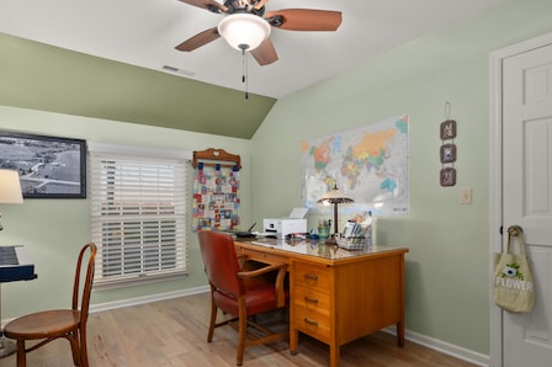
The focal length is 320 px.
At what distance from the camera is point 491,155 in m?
2.30

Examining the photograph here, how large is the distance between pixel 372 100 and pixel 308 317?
1977 mm

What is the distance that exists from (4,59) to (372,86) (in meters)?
3.14

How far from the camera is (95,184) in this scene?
131 inches

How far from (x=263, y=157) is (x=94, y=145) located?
2042 millimetres

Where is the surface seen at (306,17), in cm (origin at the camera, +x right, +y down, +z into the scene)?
(16, -93, 192)

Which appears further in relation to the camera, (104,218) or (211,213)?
(211,213)

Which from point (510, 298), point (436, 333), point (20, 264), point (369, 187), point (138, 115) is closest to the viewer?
point (20, 264)

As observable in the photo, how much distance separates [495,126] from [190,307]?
3.18 metres

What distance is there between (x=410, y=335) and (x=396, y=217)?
97 centimetres

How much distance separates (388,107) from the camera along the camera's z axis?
9.58ft

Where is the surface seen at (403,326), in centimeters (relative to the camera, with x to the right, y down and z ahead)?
(99, 114, 253)

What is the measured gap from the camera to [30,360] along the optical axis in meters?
2.14

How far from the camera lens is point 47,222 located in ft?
9.88

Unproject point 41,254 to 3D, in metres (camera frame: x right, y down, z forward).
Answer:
(-2.32, 0.70, 2.95)

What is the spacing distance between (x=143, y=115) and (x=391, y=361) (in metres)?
3.37

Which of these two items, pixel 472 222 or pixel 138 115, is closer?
pixel 472 222

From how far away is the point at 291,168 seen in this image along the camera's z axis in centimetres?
389

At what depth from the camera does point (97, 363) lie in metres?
2.11

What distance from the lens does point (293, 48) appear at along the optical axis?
2848 mm

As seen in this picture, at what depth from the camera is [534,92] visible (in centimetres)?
218

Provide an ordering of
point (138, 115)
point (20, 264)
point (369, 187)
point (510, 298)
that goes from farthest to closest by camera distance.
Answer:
point (138, 115) > point (369, 187) > point (510, 298) > point (20, 264)
